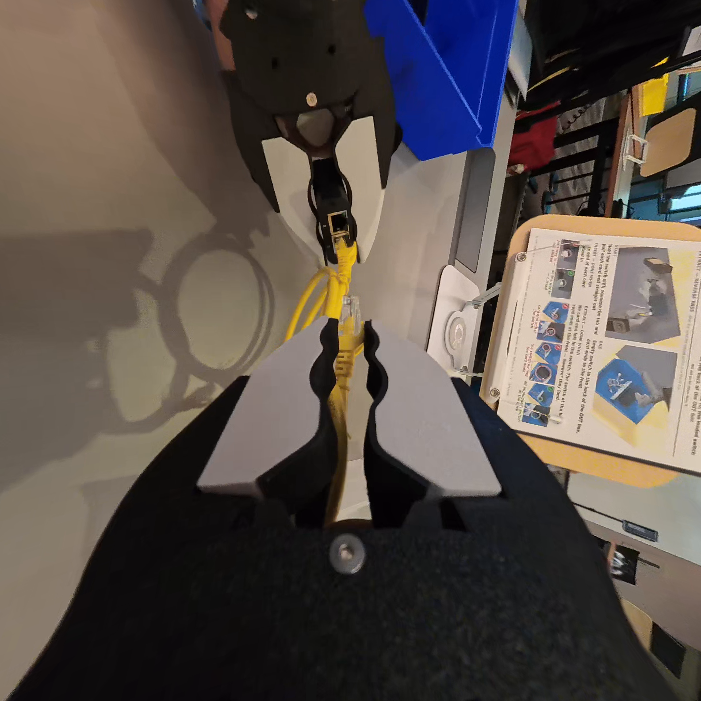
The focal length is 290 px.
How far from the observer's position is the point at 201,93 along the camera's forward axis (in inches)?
9.28

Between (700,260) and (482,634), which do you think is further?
(700,260)

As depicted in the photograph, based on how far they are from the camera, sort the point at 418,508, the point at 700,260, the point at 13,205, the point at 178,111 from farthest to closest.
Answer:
the point at 700,260 → the point at 178,111 → the point at 13,205 → the point at 418,508

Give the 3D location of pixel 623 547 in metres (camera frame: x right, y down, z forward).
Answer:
(3.133, 2.269, 3.381)

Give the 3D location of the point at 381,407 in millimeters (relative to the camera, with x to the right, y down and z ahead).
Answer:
(9, 16, 83)

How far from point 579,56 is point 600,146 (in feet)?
4.895

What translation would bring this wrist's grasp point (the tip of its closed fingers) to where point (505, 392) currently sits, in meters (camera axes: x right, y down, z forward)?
(0.213, 0.068, 0.262)

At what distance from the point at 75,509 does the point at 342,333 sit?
0.784ft

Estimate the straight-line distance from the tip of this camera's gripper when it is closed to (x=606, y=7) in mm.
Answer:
1450

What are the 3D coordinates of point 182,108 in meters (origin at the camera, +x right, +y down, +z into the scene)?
(-0.130, -0.188, 0.228)

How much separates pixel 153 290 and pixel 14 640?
0.251m

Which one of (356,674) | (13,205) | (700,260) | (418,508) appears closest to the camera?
(356,674)

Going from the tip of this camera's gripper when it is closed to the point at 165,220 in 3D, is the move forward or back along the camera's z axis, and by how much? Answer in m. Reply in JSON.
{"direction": "forward", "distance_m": 0.085}

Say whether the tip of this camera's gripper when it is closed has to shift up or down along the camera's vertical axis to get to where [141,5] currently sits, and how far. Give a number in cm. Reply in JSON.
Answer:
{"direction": "up", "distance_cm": 23.0}

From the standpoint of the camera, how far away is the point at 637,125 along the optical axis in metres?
2.067

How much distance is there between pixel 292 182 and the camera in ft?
0.625

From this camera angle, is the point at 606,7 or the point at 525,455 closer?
the point at 525,455

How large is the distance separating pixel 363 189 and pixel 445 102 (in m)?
0.229

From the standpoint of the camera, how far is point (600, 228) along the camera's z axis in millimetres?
401

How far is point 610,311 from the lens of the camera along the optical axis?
0.387m

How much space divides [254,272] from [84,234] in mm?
122

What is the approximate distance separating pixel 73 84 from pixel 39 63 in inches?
0.60

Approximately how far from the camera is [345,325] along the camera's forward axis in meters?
0.137

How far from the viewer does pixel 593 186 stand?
2.000 metres

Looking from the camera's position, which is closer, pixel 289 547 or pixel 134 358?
pixel 289 547

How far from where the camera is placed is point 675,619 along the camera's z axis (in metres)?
4.434

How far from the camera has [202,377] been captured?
260 mm
